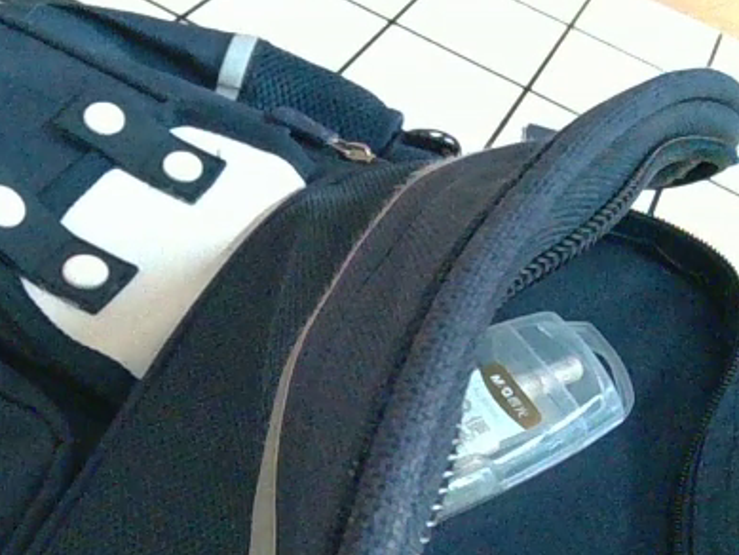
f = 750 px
* **distance camera to the spot at (403, 449):** 65 mm
* **the spot at (270, 114) vs the spot at (542, 506) closest:** the spot at (542, 506)
* **distance from the spot at (84, 312) to the spot at (270, 114):** 127 mm
* **distance from the spot at (542, 506) to the spot at (608, 443):** 35 mm
